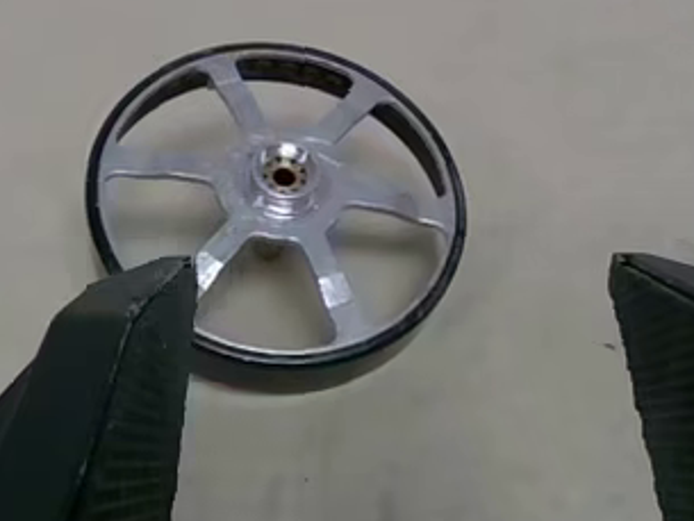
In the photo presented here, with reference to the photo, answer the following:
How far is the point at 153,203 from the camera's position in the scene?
18.7 centimetres

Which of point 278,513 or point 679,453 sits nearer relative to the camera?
point 679,453

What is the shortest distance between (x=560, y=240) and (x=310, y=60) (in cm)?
6.4

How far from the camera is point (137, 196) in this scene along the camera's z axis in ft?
0.618

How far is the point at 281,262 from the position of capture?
0.589ft

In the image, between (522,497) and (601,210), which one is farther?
(601,210)

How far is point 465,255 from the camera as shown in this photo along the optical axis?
18.3cm

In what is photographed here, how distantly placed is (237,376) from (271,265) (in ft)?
0.087

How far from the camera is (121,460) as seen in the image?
6.9 cm

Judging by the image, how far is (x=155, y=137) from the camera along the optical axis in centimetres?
19.4

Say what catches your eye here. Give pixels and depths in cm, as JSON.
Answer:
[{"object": "rotor", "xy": [276, 210], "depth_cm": 16.1}]

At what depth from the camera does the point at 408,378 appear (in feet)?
0.537

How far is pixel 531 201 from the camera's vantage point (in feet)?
0.636

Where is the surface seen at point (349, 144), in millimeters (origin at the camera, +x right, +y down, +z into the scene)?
(0, -26, 200)

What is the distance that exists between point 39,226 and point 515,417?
0.101m

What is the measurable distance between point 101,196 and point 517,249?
0.083m

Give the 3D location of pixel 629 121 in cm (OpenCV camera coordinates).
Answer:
(6.7, -3.3, 21.3)

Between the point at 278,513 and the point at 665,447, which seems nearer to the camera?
the point at 665,447
